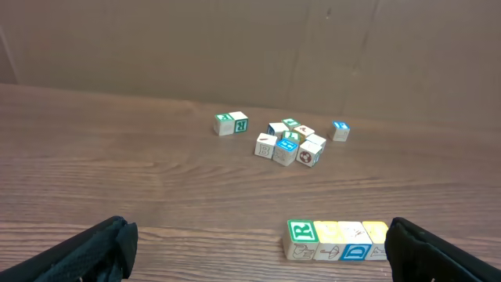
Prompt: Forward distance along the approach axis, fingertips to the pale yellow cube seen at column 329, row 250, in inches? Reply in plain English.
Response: The gripper's remaining advance to be level with the pale yellow cube seen at column 329, row 250 is 4.8 inches.

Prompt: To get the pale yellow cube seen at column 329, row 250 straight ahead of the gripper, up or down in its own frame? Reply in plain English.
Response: In the tool frame, the vertical direction toward the pale yellow cube seen at column 329, row 250 is down.

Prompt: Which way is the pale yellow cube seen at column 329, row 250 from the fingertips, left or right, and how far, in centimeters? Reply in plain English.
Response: The off-center distance of the pale yellow cube seen at column 329, row 250 from the gripper centerline is 8.4 centimeters to the right.

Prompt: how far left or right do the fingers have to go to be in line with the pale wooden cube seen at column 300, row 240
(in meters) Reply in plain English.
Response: The off-center distance of the pale wooden cube seen at column 300, row 240 from the gripper centerline is 0.051 meters to the right.

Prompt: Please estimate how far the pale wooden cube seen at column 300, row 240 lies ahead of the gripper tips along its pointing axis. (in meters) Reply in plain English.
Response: Projected onto the approach axis, the distance from the fingertips to the pale wooden cube seen at column 300, row 240 comes to 0.120 meters.

